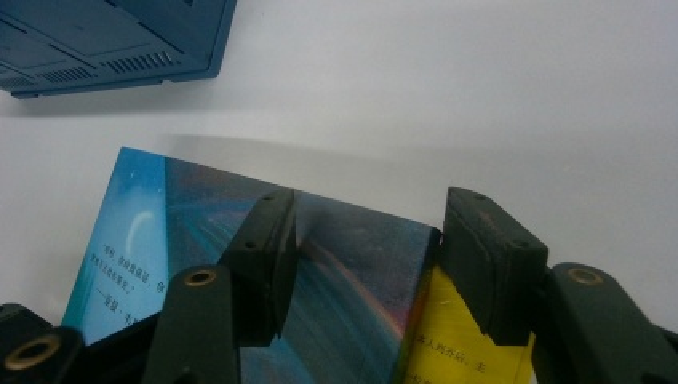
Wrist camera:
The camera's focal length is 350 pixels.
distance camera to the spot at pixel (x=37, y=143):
27.4 cm
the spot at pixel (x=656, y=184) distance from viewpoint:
10.0 cm
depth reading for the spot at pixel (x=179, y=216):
13.3 cm
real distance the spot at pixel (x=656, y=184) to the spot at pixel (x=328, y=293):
10.0 cm
